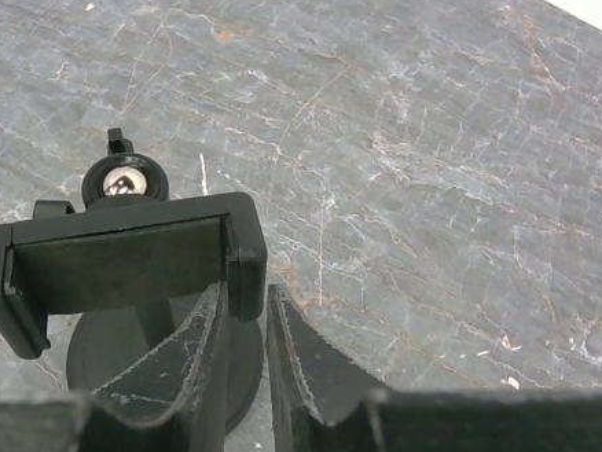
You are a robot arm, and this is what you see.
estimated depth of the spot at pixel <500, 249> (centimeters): 37.8
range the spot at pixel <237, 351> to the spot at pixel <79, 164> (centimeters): 18.6
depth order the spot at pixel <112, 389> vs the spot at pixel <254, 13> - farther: spot at pixel <254, 13>
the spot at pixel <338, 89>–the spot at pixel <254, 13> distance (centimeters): 11.8
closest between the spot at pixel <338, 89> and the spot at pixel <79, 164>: spot at pixel <79, 164>
